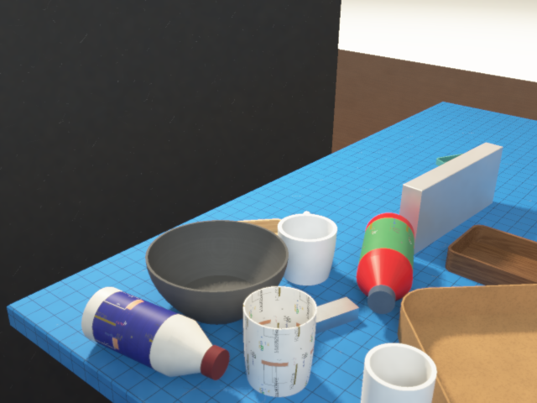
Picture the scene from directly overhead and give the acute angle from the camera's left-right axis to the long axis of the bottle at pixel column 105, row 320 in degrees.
31°
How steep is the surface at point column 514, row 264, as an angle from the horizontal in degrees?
0°
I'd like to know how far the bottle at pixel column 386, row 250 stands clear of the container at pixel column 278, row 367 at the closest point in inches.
3.8 inches
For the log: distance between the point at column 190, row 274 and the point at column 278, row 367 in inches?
8.8 inches
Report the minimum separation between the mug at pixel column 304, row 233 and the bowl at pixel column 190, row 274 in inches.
0.4 inches
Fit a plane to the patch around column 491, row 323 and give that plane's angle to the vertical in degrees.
90°
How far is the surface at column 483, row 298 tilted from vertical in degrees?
0°
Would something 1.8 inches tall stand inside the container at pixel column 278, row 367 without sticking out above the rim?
Yes
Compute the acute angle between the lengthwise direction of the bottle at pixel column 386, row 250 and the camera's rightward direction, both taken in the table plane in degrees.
77°
